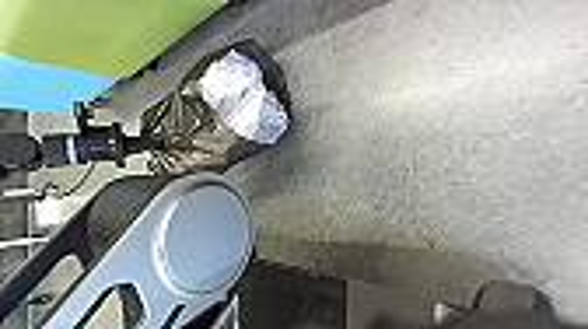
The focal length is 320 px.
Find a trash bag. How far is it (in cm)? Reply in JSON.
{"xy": [218, 120], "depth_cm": 61.1}
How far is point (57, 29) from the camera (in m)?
0.762
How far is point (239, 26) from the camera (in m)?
0.851
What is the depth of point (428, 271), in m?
0.522
